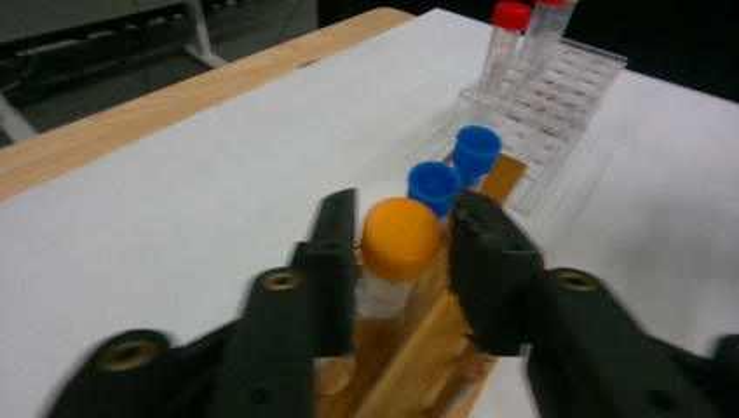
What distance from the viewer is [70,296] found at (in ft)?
0.693

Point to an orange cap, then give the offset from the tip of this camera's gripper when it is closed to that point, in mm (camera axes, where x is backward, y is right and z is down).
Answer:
[398,237], offset (31, -3, -1)

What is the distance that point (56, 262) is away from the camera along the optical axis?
22.6 centimetres

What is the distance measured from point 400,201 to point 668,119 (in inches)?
17.54

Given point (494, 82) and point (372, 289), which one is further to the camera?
point (494, 82)

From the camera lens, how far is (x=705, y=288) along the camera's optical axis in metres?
0.247

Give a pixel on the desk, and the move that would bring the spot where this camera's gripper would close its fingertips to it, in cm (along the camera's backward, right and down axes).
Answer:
(176, 199), offset (-15.5, -14.7, -1.5)

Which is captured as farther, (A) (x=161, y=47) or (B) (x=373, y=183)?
(A) (x=161, y=47)

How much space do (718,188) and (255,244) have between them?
1.249 ft

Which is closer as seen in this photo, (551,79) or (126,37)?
(551,79)

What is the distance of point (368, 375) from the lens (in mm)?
98

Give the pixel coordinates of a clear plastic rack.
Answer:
(560,89)

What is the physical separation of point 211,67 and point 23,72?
27.40 inches

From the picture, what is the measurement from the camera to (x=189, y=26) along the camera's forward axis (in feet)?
6.357

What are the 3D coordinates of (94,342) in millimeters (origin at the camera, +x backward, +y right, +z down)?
(-195, -143, 69)

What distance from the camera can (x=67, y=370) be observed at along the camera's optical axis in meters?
0.185

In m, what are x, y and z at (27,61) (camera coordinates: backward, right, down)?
(-1.536, -1.398, -0.604)

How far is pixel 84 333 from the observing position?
0.198 m

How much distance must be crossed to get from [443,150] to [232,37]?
1.942 meters

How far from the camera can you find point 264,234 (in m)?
0.253
